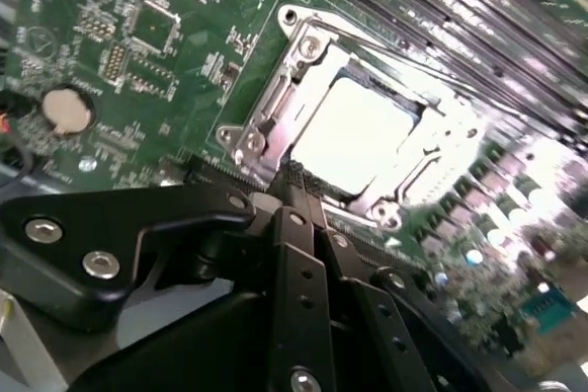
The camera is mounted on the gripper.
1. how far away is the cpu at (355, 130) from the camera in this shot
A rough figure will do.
Looks like 17 cm.
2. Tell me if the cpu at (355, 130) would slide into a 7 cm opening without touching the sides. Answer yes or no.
Yes
